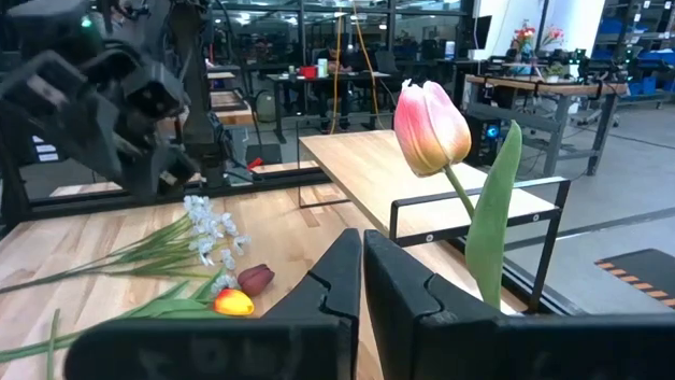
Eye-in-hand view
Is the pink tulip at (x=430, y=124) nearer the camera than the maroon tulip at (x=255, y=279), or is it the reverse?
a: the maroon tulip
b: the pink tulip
b

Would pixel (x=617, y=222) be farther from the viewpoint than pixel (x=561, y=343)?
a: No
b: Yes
b

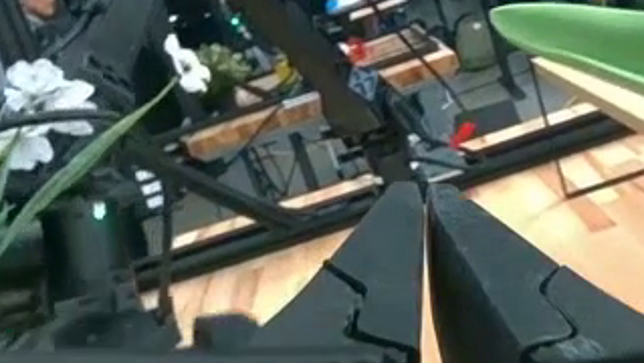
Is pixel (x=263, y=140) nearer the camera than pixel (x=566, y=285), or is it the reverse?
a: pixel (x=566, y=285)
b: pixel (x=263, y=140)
a

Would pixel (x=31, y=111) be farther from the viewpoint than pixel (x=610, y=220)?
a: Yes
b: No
b

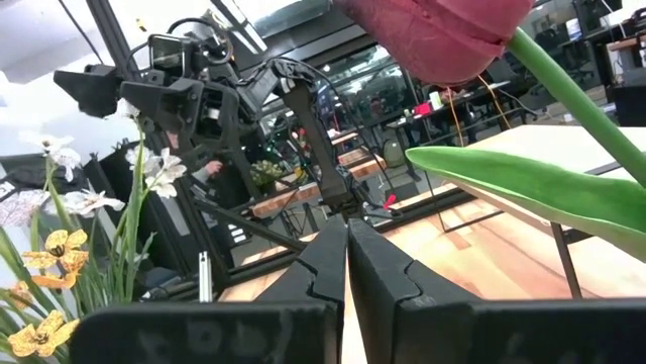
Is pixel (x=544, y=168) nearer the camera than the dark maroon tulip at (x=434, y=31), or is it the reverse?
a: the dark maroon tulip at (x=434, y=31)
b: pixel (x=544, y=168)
a

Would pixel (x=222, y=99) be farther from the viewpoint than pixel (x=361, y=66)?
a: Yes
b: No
b

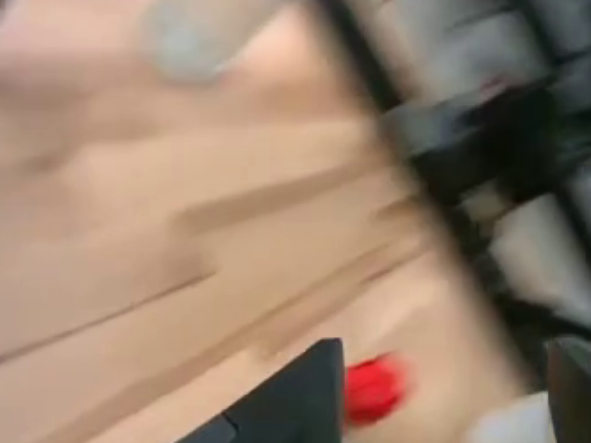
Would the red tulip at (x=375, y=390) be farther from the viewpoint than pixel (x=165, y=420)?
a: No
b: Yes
b

